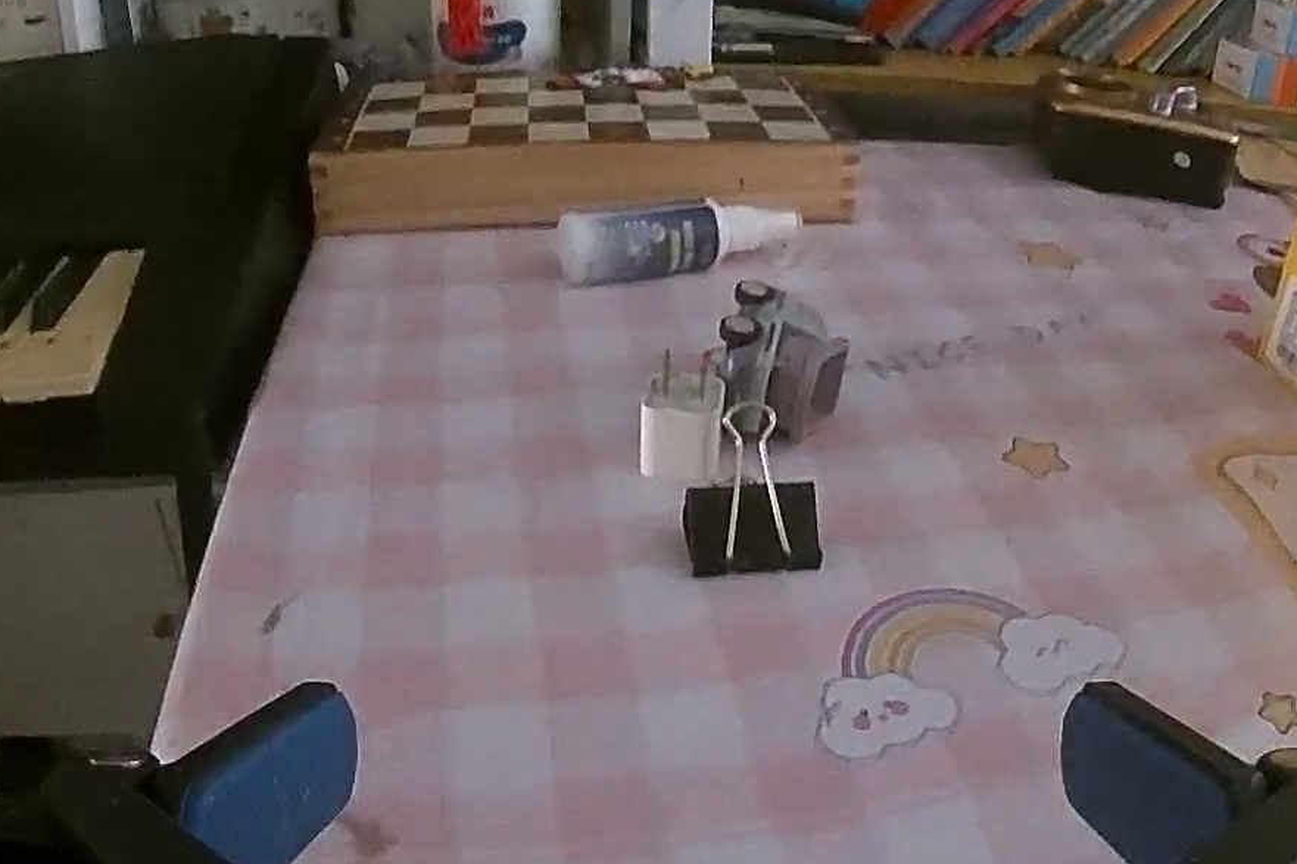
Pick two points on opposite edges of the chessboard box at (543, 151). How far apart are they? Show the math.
Physical size ≈ 28.3 cm
Edges: (309, 158), (855, 143)
Size in pixels = √((855 - 309)² + (158 - 143)²) = 546 px
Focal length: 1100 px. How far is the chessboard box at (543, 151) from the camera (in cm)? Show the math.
Depth = focal length × physical size / size in pixels = 1100 × 28.3 / 546 = 57.0 cm
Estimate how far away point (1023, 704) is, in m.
0.300
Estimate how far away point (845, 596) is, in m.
0.337
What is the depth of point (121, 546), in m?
0.894
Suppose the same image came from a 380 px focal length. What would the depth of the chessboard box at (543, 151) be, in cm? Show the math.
Depth = focal length × physical size / size in pixels = 380 × 28.3 / 546 = 19.7 cm
